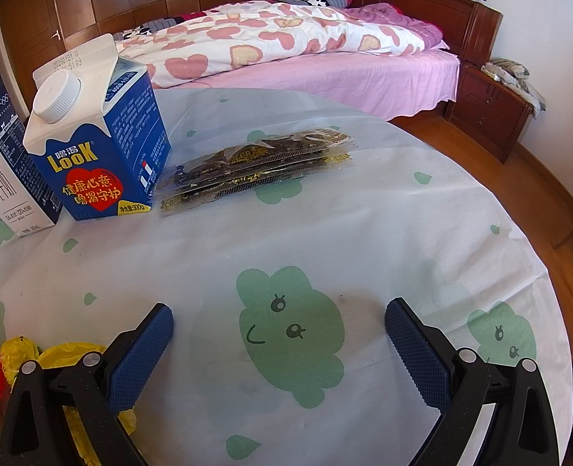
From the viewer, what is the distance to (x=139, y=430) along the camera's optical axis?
0.248 ft

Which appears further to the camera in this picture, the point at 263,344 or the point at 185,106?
the point at 185,106

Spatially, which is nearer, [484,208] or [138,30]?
[484,208]

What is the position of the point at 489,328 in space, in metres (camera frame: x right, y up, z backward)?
(0.104, -0.049, -0.096)

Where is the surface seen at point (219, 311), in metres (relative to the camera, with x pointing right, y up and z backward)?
(-0.030, -0.036, -0.112)

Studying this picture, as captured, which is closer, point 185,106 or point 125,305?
point 125,305

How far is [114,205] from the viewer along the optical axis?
0.466ft

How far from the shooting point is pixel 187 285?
119mm

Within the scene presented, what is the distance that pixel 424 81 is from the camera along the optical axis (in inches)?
41.50

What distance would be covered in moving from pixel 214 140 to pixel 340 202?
10.8cm

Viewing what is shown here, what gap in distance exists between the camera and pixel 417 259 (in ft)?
0.398

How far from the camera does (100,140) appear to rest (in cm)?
10.6

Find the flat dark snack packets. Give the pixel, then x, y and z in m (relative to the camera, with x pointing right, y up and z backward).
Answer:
[254, 162], at (-0.019, 0.043, -0.152)

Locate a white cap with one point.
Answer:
(57,95)

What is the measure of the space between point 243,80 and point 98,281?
715 mm

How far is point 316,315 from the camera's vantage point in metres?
0.110

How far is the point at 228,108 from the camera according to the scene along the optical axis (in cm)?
21.0

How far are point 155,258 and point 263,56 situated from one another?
794 millimetres

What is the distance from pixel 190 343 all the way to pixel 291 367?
46 millimetres
